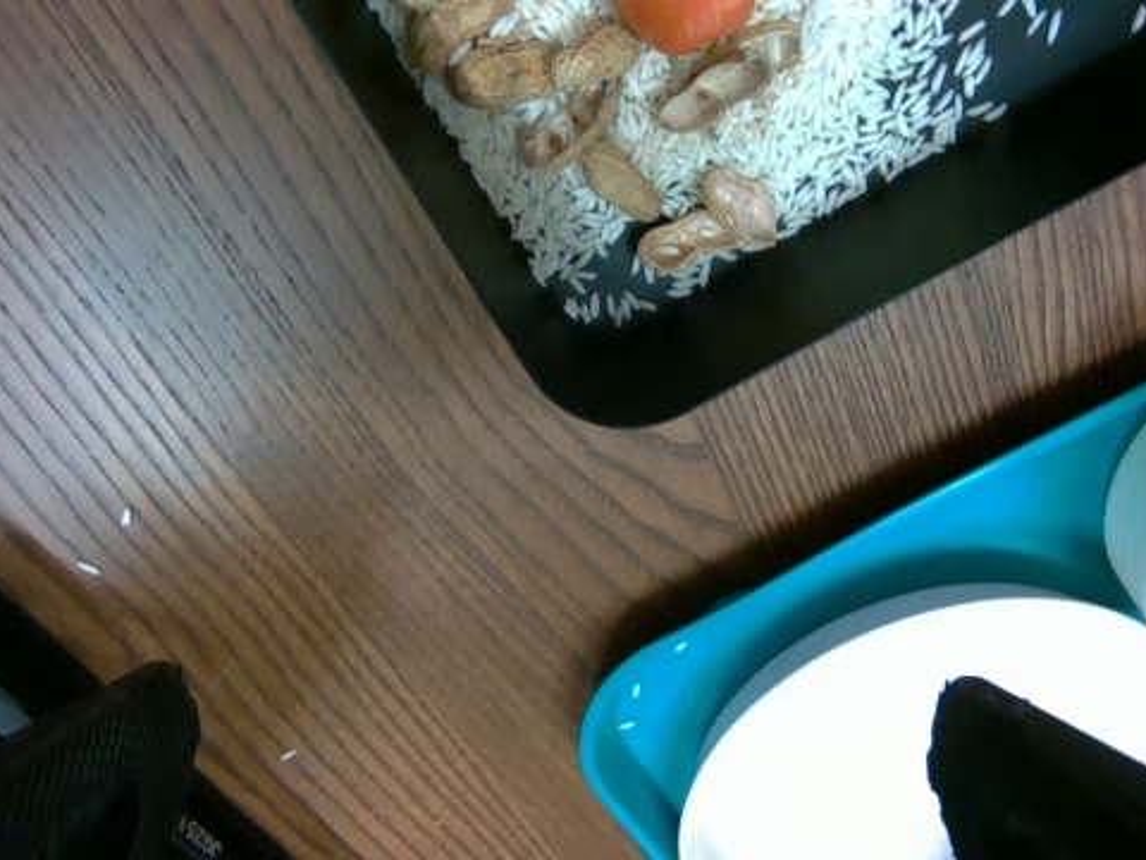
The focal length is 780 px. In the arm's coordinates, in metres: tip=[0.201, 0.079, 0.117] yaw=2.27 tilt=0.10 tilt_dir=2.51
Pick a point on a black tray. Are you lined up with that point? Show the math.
Black tray: pixel (1113, 96)
Spot straight below the gripper: (521, 364)
Gap right in the image ≈ 0.135 m
Gap up in the image ≈ 0.068 m
Image right, in the arm's axes = (cos(yaw), sin(yaw)) = (cos(2.27), sin(2.27)) = (-0.644, 0.765)
Image up, in the arm's axes = (-sin(yaw), cos(yaw)) = (-0.765, -0.644)
Move = gap right * image right + gap up * image up = 0.135 * (-0.644, 0.765) + 0.068 * (-0.765, -0.644) = (-0.139, 0.059) m
Goal = tip + move = (0.201, 0.079) + (-0.139, 0.059) = (0.062, 0.138) m
Distance to move = sqrt((-0.139)^2 + 0.059^2) = 0.151 m
Lined up (within 0.02 m)? 0.151 >= 0.02, so no
